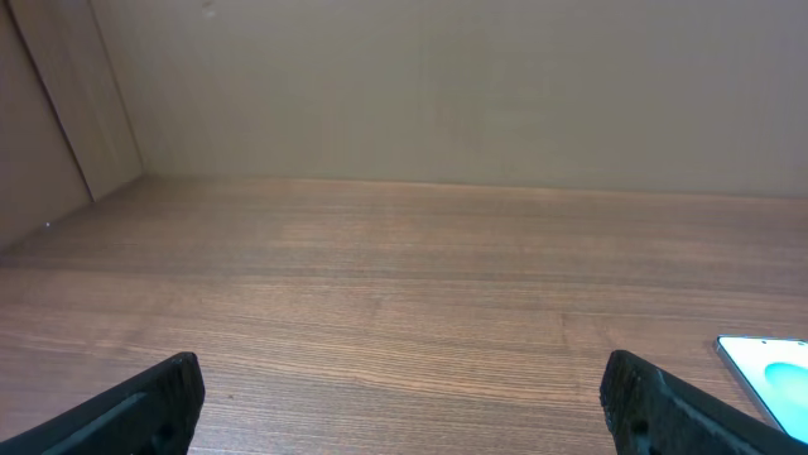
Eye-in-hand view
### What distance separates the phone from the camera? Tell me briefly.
Approximately 31.0 centimetres.

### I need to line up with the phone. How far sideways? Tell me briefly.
Roughly 27.8 centimetres to the right.

